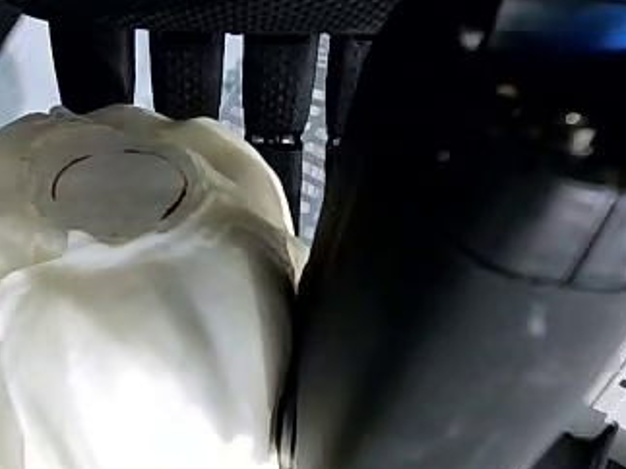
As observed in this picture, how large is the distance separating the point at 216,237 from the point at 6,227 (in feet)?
0.09

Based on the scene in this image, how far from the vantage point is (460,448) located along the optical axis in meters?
0.08

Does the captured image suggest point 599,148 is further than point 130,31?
No

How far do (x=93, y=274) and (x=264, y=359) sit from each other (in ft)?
0.08

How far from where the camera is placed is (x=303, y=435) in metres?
0.08

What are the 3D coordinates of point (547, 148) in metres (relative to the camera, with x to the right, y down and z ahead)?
(0.019, -0.007, 0.051)

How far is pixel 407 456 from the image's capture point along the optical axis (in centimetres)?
8.1

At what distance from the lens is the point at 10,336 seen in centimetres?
6.6

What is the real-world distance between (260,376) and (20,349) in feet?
0.10

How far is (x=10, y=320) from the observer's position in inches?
2.59

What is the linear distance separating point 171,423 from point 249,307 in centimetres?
1.7

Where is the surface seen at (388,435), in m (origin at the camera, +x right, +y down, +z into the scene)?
(0.009, 0.026, 0.079)

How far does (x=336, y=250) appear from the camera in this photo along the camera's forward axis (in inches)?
2.79

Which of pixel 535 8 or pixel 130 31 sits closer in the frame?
pixel 535 8

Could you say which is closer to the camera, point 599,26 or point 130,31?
point 599,26

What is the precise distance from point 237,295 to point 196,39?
7.3cm

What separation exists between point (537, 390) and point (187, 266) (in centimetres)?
4.2

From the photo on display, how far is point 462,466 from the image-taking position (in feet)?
0.27

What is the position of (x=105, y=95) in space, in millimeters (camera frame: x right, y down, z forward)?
(-43, -29, 117)

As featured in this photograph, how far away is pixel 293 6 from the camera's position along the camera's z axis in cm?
9.4

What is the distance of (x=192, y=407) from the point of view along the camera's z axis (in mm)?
71
